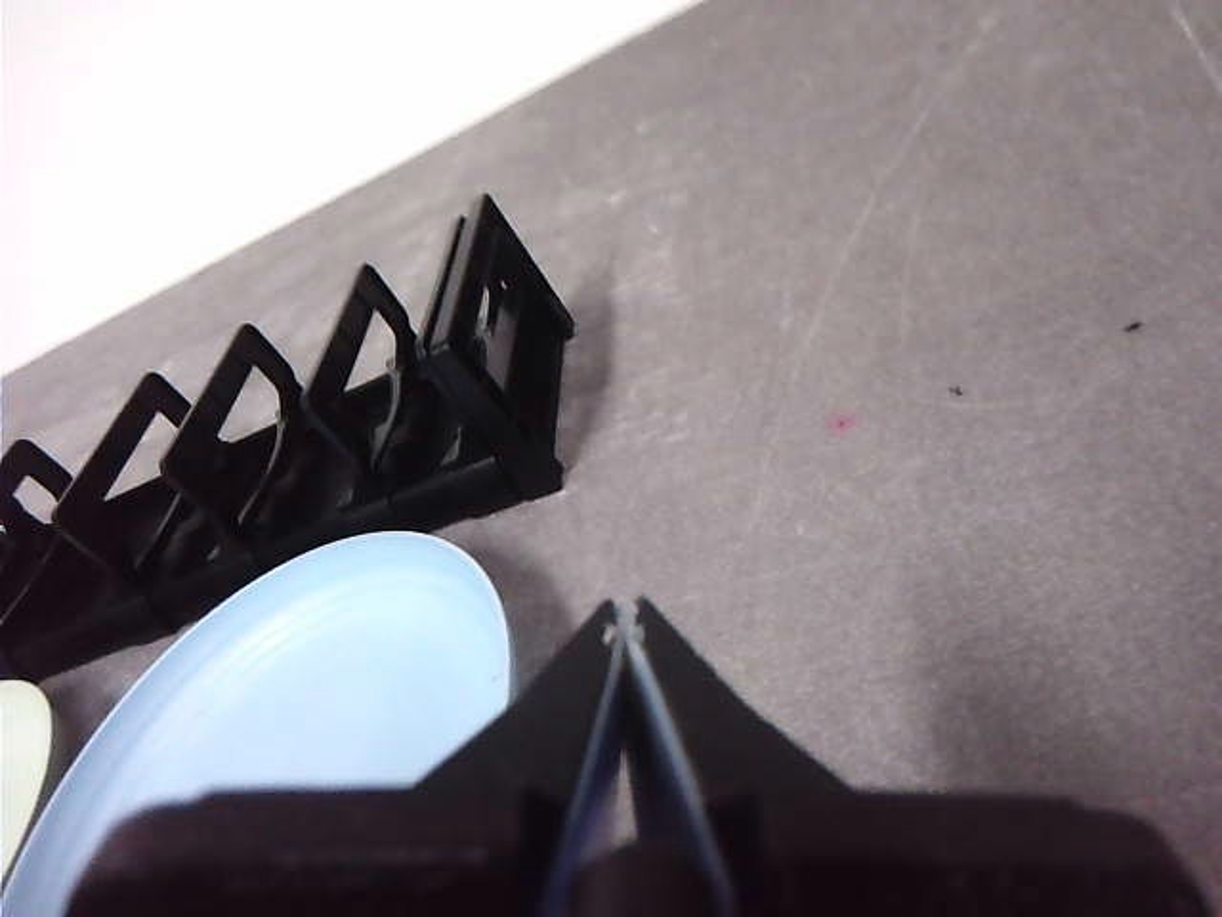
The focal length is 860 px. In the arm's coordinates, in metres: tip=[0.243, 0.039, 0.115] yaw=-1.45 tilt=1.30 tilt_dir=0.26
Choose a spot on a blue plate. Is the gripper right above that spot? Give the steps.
Blue plate: pixel (329, 673)
Spot straight below the gripper: (825, 904)
Offset right in the image ≈ -0.162 m
Offset up in the image ≈ 0.104 m
Image right, in the arm's axes = (cos(yaw), sin(yaw)) = (cos(-1.45), sin(-1.45)) = (0.121, -0.993)
Image up, in the arm's axes = (-sin(yaw), cos(yaw)) = (0.993, 0.121)
Move = offset right × image right + offset up × image up = -0.162 × (0.121, -0.993) + 0.104 × (0.993, 0.121) = (0.084, 0.173) m
Goal = tip + move = (0.243, 0.039) + (0.084, 0.173) = (0.327, 0.212) m
Distance to move = √(0.084² + 0.173²) = 0.192 m
Lined up (within 0.02 m)? 0.192 ≥ 0.02, so no
